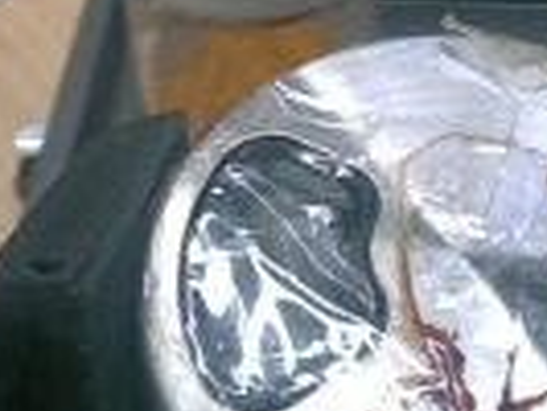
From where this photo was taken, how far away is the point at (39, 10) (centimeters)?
Somewhere near 56.0 cm.
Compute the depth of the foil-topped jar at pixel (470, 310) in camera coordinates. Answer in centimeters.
Roughly 7.2 cm.
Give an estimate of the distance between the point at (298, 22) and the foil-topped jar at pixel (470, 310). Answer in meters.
The distance is about 0.104 m.
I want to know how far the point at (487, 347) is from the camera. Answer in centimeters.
It's roughly 7.0 cm from the lens.
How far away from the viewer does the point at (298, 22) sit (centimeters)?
Depth: 16.6 cm.
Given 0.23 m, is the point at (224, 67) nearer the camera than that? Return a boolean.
True
